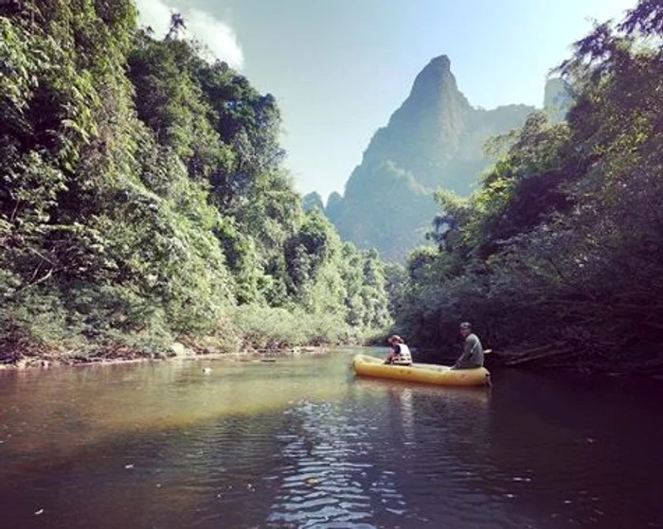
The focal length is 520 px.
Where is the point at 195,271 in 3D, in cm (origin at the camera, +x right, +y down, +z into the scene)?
(-495, 24, 1884)

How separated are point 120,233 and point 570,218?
13.4 meters

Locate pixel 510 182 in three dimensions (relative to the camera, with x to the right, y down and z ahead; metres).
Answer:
(8.26, -3.81, 23.95)

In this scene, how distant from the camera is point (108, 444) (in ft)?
17.7

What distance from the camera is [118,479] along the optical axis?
4.24m

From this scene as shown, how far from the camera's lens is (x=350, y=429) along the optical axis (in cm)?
664

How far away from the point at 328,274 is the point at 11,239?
4018 centimetres

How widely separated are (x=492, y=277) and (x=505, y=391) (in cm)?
639

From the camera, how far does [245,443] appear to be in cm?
562

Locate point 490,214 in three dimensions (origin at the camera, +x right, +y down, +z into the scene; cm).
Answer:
(699, -221, 2280)

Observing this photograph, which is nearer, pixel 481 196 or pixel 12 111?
pixel 12 111

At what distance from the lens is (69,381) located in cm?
1038

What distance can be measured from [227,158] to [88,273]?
57.3ft

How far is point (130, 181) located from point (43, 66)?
5.08 m

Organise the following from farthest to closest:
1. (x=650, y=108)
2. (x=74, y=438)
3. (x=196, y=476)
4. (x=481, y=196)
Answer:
1. (x=481, y=196)
2. (x=650, y=108)
3. (x=74, y=438)
4. (x=196, y=476)

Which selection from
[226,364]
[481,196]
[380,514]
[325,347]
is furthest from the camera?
[325,347]

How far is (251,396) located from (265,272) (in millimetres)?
32997

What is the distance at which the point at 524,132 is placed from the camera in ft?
87.3

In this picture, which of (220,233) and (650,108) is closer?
(650,108)

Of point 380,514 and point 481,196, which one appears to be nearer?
point 380,514

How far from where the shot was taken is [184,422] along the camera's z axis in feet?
21.9

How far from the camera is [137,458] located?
489 centimetres

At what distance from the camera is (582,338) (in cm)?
1442
